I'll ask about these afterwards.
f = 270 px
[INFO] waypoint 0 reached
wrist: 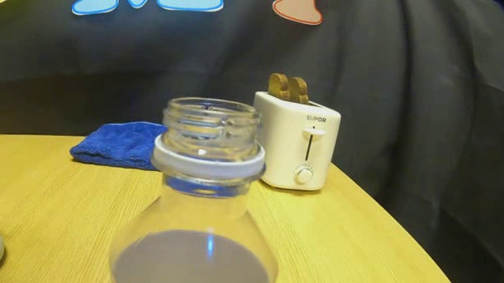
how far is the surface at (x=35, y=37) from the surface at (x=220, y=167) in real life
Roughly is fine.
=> Approximately 65 centimeters.
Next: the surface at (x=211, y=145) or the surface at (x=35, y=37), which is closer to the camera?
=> The surface at (x=211, y=145).
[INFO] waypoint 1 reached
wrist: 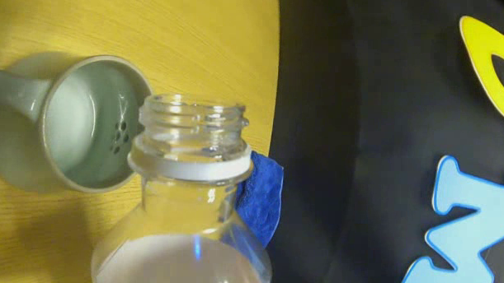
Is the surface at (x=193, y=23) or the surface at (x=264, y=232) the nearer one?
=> The surface at (x=193, y=23).
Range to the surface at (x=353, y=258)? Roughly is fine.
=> Approximately 42 centimeters.
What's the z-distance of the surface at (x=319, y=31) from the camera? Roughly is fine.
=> Approximately 49 centimeters.
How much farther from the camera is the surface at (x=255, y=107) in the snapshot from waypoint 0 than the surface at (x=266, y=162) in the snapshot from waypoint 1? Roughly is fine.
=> 9 centimeters.
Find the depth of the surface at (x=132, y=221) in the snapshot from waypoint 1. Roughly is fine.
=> Approximately 8 centimeters.
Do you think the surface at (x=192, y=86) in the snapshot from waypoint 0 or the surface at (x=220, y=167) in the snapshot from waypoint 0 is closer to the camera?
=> The surface at (x=220, y=167) in the snapshot from waypoint 0.
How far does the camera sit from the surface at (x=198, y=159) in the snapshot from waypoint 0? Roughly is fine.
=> Approximately 7 centimeters.
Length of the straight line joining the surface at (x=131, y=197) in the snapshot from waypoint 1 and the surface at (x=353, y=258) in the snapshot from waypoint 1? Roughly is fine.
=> Approximately 41 centimeters.
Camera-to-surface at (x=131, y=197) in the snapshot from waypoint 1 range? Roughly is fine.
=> Approximately 22 centimeters.
